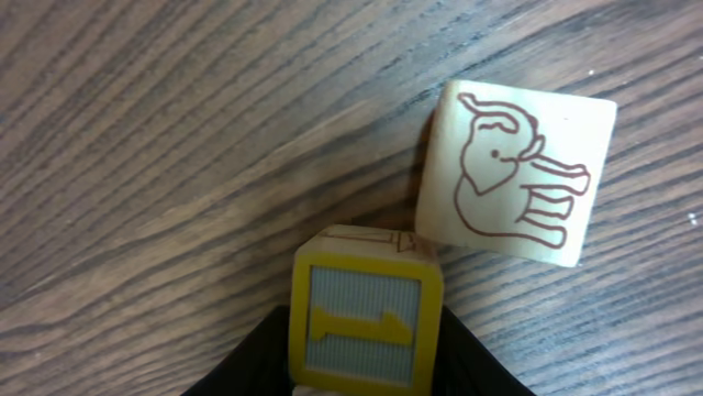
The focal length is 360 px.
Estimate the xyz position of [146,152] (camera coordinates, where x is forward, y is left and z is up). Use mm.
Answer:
(109, 64, 14)

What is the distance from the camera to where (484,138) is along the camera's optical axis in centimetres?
6.4

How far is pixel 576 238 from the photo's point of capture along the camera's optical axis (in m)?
0.063

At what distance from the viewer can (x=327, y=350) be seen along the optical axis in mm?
74

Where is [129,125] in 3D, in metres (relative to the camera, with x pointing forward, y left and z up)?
(0.109, 0.069, 0.022)

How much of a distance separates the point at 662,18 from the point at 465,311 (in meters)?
0.086

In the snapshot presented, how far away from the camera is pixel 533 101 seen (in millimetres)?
62

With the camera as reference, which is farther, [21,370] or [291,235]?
[21,370]

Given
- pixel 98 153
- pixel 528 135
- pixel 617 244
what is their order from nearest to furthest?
1. pixel 528 135
2. pixel 617 244
3. pixel 98 153

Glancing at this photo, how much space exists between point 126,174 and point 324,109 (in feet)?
0.218

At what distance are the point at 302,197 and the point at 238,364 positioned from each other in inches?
1.96

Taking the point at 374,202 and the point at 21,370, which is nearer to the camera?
the point at 374,202

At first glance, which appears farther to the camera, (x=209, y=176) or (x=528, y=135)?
(x=209, y=176)

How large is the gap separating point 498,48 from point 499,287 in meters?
0.062

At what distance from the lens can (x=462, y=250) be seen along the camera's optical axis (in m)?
0.096

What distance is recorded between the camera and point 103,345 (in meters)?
0.118

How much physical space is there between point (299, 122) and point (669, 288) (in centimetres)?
10.5

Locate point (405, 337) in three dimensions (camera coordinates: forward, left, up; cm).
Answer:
(7.2, -1.1, -2.8)

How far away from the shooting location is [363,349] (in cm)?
7.3

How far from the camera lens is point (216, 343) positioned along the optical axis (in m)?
0.111

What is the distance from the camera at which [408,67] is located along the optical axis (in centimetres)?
9.4

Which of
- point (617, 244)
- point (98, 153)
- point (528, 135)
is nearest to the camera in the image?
point (528, 135)

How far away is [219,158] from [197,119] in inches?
0.53
